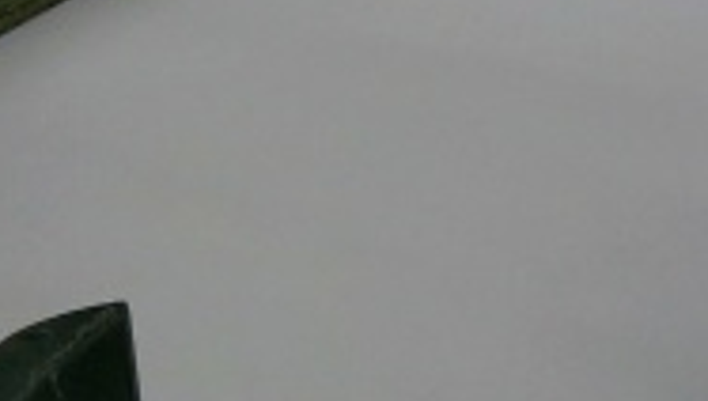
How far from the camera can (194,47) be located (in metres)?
0.434

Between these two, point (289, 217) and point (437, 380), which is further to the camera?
point (289, 217)

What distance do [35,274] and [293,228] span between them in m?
0.094

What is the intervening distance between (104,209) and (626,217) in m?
0.199

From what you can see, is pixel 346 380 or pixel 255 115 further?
pixel 255 115

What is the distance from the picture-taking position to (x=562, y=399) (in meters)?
0.216

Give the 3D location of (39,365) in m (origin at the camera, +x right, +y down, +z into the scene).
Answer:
(-0.028, 0.015, 0.076)

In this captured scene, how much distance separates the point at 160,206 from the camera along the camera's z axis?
1.079 feet

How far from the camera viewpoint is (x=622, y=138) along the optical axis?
0.302 m

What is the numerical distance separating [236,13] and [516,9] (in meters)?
0.151

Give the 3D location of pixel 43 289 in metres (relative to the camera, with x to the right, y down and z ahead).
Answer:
(-0.108, 0.032, 0.302)

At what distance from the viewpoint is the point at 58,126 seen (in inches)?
15.58

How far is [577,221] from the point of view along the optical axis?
272 mm

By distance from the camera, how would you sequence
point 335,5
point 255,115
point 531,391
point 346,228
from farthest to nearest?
point 335,5
point 255,115
point 346,228
point 531,391

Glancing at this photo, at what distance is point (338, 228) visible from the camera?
11.61 inches

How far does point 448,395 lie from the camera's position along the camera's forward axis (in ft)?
0.739

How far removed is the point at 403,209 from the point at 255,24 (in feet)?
0.613

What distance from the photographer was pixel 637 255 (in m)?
0.252

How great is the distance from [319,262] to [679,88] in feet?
0.527

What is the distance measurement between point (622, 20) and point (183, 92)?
0.204m

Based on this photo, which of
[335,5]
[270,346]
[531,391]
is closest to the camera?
[531,391]

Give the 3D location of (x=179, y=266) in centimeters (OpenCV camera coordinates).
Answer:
(-6.0, 2.4, 29.7)

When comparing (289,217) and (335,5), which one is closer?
(289,217)
